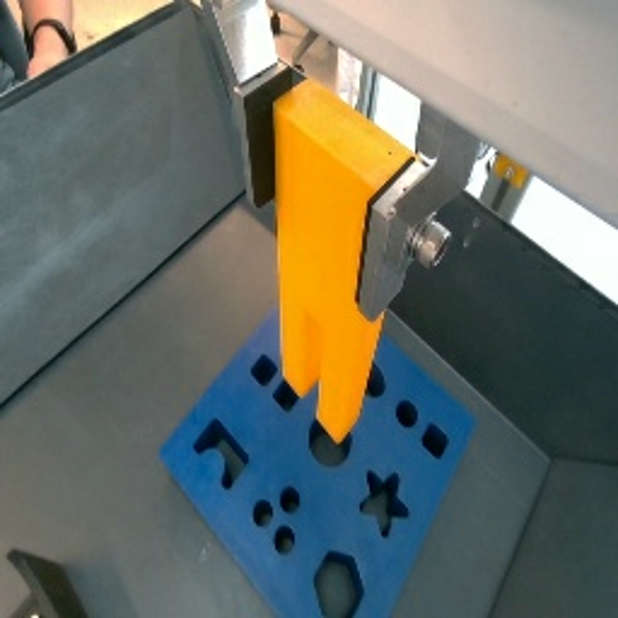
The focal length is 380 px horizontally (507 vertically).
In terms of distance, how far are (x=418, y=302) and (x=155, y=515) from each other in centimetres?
35.0

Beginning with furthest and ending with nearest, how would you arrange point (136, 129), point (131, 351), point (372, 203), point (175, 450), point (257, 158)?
point (136, 129), point (131, 351), point (175, 450), point (257, 158), point (372, 203)

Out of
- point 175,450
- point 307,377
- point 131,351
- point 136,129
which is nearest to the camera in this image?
point 307,377

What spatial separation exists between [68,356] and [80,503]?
141 millimetres

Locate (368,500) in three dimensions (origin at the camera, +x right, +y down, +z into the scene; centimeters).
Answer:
(6.8, 14.8, 38.5)

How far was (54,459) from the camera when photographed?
16.09 inches

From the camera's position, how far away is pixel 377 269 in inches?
4.76

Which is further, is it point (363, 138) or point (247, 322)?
point (247, 322)

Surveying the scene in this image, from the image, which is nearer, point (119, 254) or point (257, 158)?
point (257, 158)

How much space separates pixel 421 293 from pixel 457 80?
40.7 centimetres

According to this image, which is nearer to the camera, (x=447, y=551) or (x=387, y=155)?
(x=387, y=155)

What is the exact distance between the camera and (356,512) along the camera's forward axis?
34.6 cm

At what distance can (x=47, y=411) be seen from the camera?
431 mm

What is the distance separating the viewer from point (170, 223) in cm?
52.1

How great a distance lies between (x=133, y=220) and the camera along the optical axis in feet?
1.631

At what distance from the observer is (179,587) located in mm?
361

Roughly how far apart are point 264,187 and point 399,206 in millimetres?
65

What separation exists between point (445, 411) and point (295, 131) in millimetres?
323

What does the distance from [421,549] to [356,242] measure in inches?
13.11

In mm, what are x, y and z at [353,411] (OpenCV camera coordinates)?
(29, 44, 215)

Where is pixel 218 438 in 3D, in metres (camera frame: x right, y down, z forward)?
(-0.091, 0.105, 0.408)

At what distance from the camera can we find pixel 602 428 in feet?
1.213

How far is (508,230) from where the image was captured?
0.369 meters
